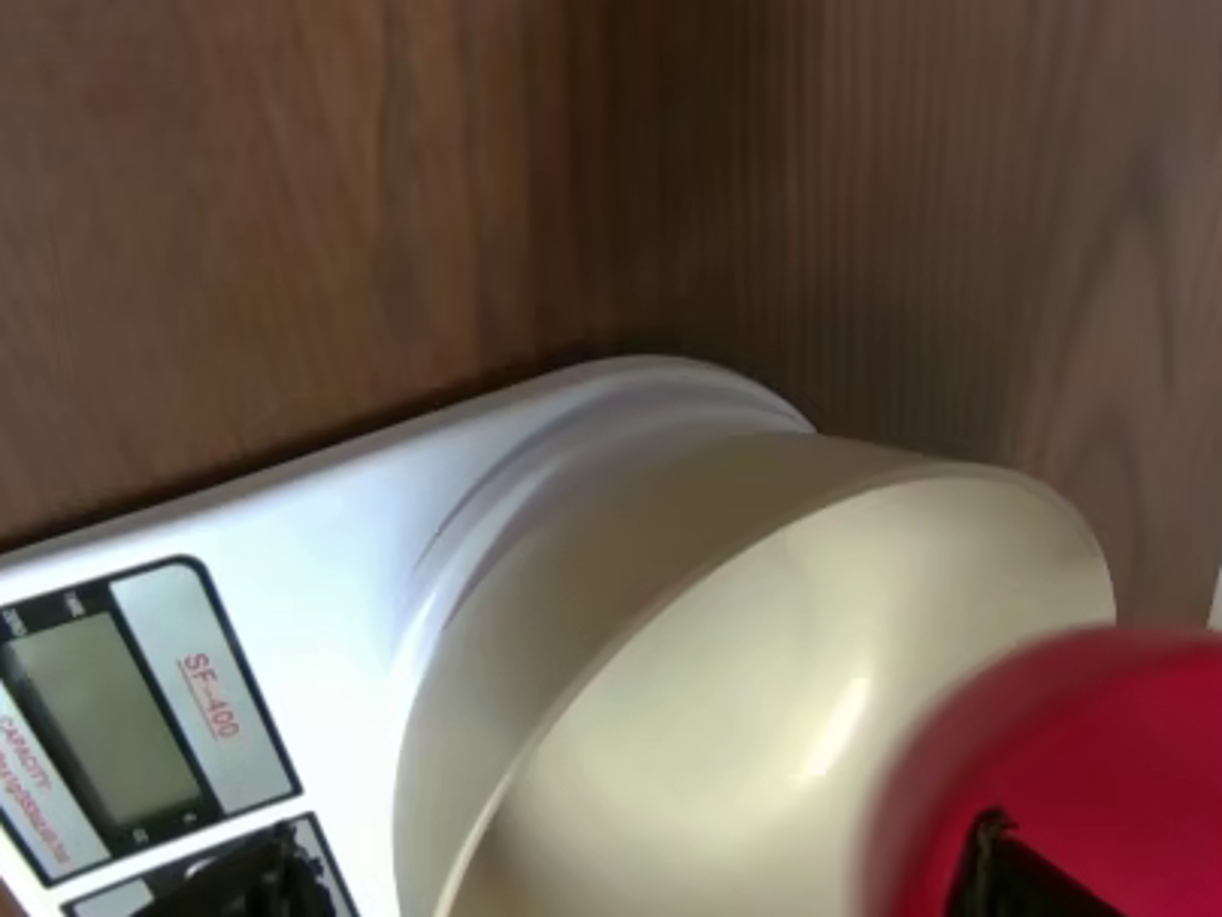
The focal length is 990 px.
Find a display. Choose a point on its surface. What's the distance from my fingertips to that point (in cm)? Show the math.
Where the fingertips would meet: pixel (629, 894), depth ≈ 9.5 cm
Display: pixel (71, 661), depth ≈ 18.8 cm
Forward = object depth − fingertip depth = 18.8 − 9.5 = 9.3 cm
Right of the fingertips ≈ -10.8 cm
Down from the fingertips ≈ -1.2 cm
Distance = √(forward² + right² + down²) = √(9.3² + (-10.8)² + (-1.2)²) = 14.3 cm
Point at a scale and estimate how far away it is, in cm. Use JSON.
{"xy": [143, 679], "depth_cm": 19.6}
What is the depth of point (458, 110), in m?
0.197
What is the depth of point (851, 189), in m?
0.254
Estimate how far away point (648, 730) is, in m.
0.241
